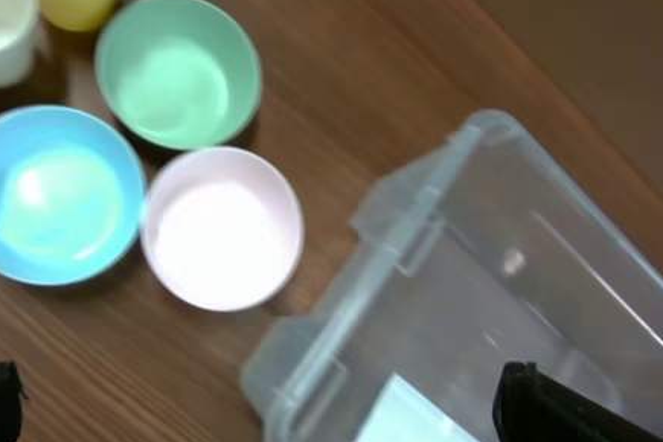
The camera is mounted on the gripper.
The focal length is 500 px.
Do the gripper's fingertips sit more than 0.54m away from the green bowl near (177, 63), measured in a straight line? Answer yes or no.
No.

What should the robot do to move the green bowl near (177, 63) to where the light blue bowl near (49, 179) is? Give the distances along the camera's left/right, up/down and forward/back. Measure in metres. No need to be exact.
Left 0.09m; down 0.10m; back 0.04m.

